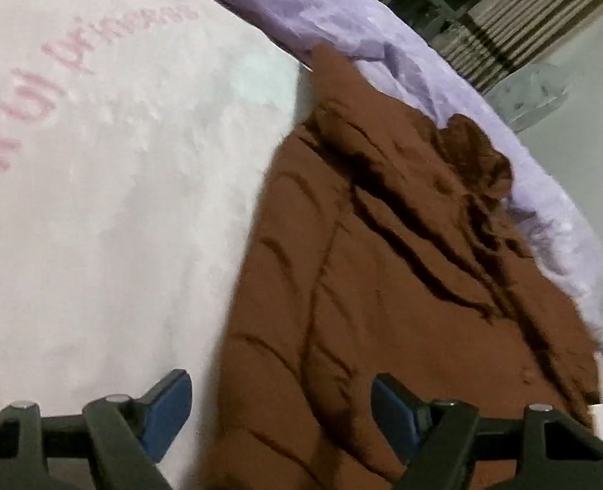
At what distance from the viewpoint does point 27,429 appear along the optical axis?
0.236ft

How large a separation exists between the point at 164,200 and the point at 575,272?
914mm

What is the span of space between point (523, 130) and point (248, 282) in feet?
8.507

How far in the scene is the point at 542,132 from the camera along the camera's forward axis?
2.162 metres

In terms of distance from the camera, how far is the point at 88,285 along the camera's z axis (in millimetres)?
152

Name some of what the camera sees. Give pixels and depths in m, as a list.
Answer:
- pink plush blanket (12,198): 0.144 m

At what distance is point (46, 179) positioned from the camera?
6.38 inches

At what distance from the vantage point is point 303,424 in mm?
168

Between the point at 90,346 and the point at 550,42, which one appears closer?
the point at 90,346

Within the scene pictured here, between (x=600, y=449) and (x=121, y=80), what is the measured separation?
277 mm

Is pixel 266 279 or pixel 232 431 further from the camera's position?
pixel 266 279

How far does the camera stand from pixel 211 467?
0.140 meters

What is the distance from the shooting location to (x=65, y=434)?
81 millimetres

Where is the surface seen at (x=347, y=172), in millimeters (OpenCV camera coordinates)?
(36, -56, 334)

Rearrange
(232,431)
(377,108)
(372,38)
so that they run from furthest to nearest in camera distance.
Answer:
(372,38) → (377,108) → (232,431)

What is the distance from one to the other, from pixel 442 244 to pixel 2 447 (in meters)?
0.340

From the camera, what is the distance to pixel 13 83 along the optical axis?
0.172m

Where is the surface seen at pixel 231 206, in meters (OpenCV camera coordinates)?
(-0.039, -0.022, 0.244)
